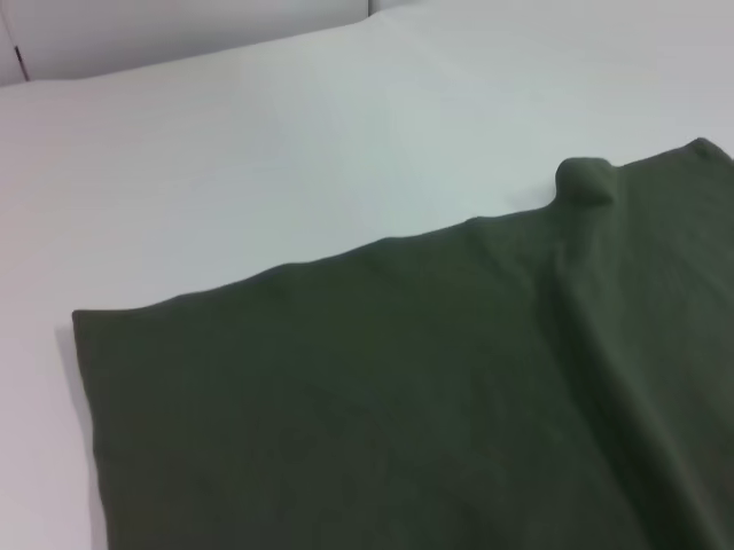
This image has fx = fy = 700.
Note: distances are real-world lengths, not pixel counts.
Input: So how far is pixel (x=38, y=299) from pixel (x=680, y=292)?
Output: 39.6 cm
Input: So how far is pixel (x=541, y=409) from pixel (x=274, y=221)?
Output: 23.7 cm
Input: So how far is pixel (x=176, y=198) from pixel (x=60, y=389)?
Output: 19.2 cm
